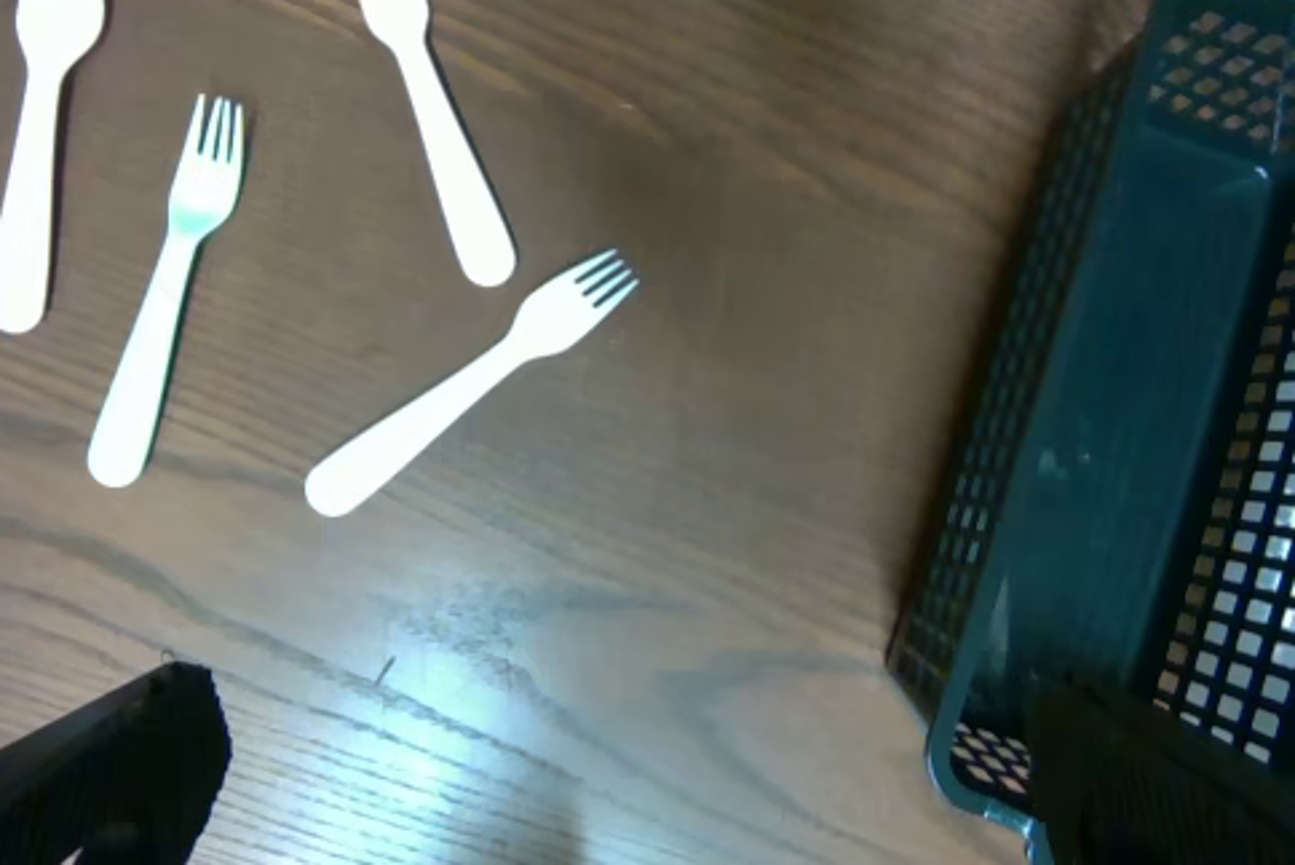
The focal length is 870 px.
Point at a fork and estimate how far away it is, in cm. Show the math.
Pixel: (210, 172)
Endpoints: (112, 485), (231, 101)
Size in the image = sqrt((231 - 112)^2 + (485 - 101)^2) = 402 px
True size: about 16.4 cm
Depth = focal length * true size / size in the image = 870 * 16.4 / 402 = 35.5 cm
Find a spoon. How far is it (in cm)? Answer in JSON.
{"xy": [60, 6], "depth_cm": 35.1}
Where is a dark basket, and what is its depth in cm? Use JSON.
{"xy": [1218, 381], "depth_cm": 37.1}
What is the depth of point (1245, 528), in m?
0.331
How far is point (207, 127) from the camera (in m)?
0.354
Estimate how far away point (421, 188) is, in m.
0.360
